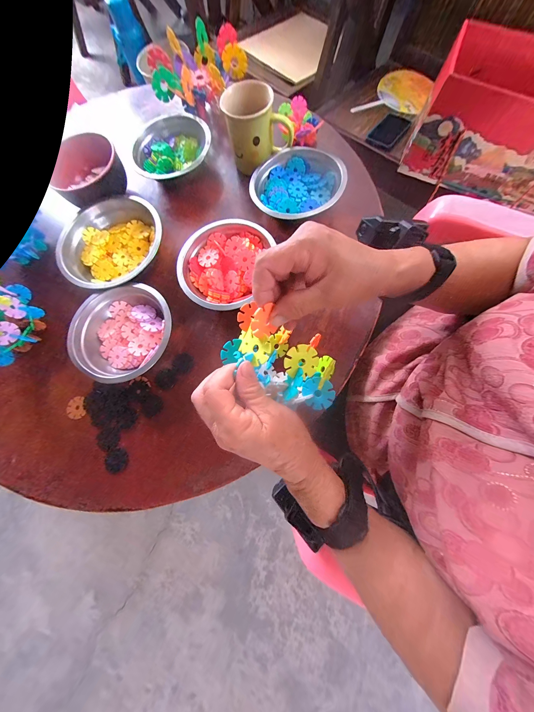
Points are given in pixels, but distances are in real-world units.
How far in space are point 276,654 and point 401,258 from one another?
3.512 feet

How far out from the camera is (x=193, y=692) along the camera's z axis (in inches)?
25.52

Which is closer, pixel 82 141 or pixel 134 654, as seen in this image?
pixel 82 141

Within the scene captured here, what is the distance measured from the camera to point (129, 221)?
1.279ft

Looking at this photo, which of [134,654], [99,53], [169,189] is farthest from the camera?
[99,53]

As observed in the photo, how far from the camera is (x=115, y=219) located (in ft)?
1.246

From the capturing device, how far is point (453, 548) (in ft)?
0.504

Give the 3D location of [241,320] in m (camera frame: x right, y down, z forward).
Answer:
(-0.025, -0.035, 0.231)

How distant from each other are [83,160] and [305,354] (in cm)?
51.1

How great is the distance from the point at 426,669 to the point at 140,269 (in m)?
0.506

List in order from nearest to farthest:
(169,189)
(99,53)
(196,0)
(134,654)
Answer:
(169,189) → (134,654) → (196,0) → (99,53)

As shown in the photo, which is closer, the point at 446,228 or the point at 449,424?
the point at 449,424

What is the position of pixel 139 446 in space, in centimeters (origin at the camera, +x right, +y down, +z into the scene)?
(-17.9, 12.7, 32.6)

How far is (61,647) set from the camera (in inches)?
27.21

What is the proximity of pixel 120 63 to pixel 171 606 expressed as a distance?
2.169m

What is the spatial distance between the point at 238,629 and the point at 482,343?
100.4 cm

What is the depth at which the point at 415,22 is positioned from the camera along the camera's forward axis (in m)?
0.689

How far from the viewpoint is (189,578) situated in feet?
2.438

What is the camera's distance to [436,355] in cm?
25.2

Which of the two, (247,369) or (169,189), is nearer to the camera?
(247,369)

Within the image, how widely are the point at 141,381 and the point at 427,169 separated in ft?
2.673

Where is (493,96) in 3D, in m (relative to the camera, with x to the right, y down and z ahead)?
(0.432, -0.495, 0.444)

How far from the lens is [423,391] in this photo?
0.244 metres
